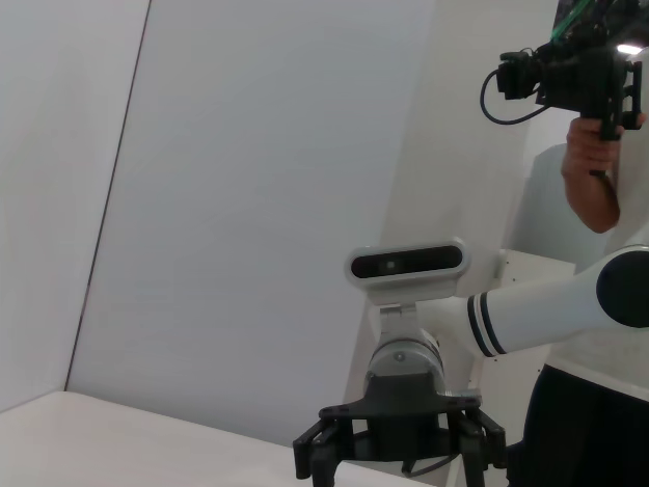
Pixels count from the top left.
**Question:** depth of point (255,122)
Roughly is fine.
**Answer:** 88 centimetres

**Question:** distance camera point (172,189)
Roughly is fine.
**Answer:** 89 centimetres

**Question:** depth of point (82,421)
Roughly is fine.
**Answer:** 79 centimetres

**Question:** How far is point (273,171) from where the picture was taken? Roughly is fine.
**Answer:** 88 centimetres

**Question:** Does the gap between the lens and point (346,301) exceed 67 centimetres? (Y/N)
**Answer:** Y

